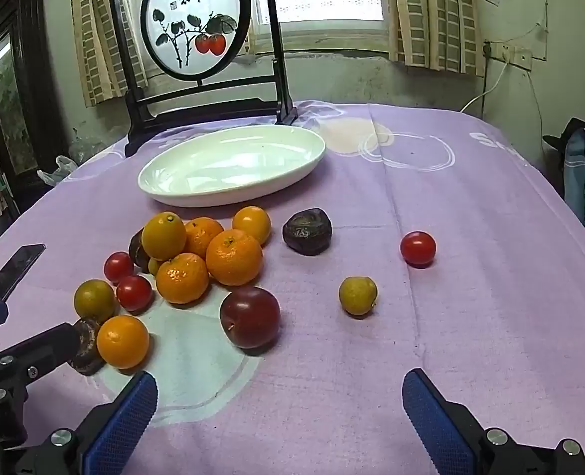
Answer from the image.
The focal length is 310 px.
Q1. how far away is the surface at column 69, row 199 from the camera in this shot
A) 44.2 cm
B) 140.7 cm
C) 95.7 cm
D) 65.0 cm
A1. A

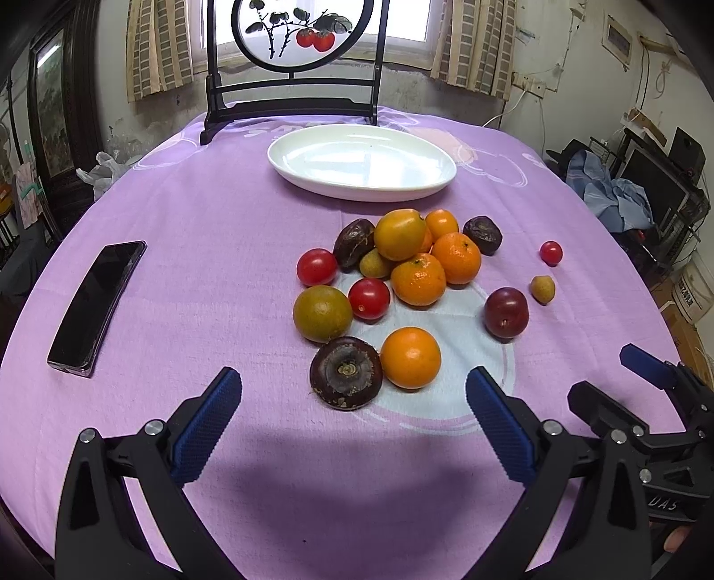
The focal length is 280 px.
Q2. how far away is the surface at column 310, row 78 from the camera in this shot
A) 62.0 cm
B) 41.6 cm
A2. B

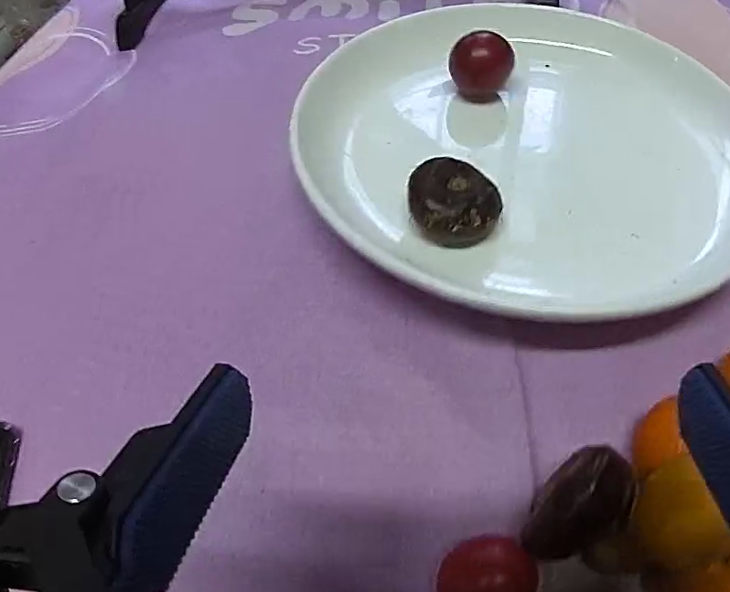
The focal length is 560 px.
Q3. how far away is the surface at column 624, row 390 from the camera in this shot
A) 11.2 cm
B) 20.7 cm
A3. B

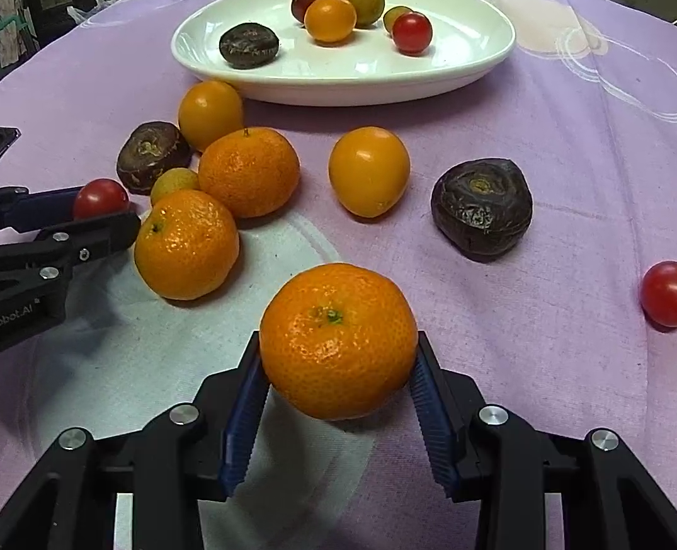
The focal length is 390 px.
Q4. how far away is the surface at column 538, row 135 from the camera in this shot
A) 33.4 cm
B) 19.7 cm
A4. B

